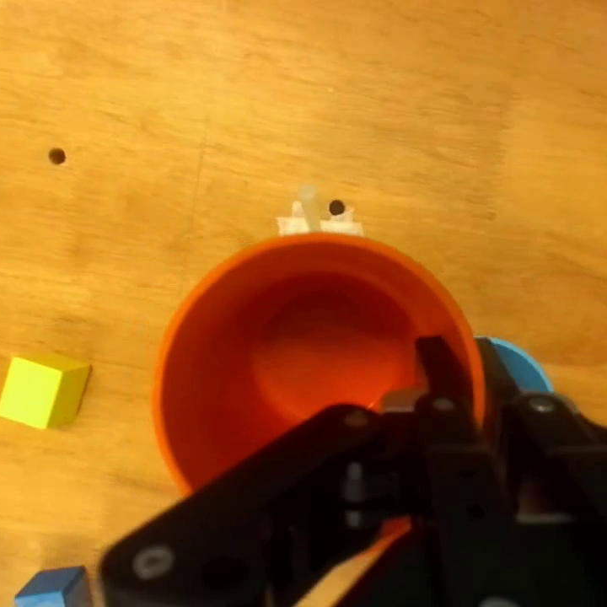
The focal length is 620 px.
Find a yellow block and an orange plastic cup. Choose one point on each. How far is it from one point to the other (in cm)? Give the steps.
Yellow block: at (47, 376), depth ~ 33.3 cm
Orange plastic cup: at (298, 323), depth ~ 20.8 cm
Gap across the image ~ 14.7 cm
Depth gap = 33.3 - 20.8 = 12.5 cm
Distance = sqrt(gap across the image**2 + depth gap**2) = sqrt(14.7**2 + 12.5**2) = 19.3 cm
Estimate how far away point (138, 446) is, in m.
0.367
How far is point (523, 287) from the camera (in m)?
0.357
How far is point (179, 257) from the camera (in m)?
0.355
